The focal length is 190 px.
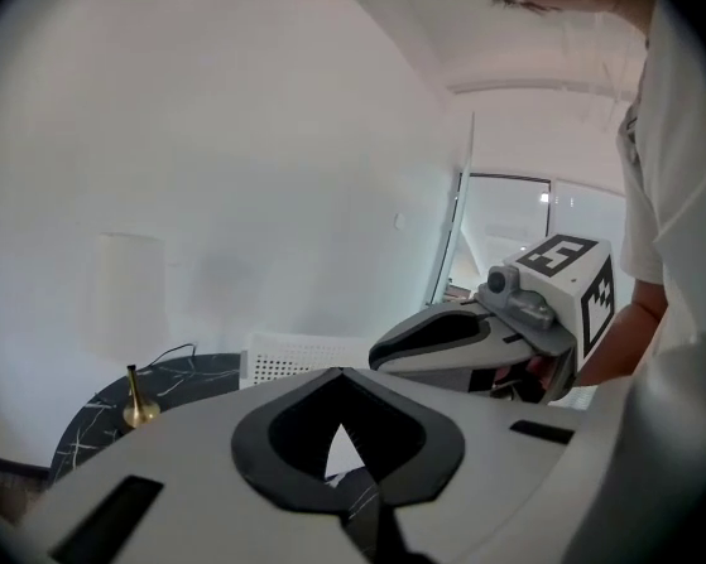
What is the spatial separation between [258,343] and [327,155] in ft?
2.323

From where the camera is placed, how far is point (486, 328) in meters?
0.125

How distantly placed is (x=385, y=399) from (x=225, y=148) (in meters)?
0.667

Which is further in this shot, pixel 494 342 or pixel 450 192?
pixel 450 192

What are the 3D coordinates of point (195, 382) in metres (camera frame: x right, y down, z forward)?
(-0.430, 0.287, 0.395)

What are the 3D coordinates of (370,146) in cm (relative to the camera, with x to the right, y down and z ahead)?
(9.4, -65.5, 80.4)

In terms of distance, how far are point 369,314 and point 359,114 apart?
1.073 meters

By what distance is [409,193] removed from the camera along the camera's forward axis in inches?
45.02

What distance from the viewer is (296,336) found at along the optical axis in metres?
0.446

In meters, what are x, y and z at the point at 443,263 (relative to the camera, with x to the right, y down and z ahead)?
(0.898, -0.182, 1.793)

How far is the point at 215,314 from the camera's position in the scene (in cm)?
52.5

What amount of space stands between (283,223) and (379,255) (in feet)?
1.953

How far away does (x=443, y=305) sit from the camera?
0.176 meters

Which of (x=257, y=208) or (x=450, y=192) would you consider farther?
(x=450, y=192)

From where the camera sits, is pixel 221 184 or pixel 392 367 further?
pixel 221 184

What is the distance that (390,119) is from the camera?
850mm

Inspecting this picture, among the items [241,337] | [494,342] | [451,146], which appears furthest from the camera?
[451,146]

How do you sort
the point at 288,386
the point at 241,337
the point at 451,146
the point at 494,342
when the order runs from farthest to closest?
the point at 451,146 > the point at 241,337 > the point at 494,342 > the point at 288,386

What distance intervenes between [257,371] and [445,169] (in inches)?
76.72

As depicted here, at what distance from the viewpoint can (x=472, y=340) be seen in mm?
117

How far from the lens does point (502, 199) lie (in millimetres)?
1581

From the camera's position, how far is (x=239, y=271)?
0.553m

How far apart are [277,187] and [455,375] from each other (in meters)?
0.673
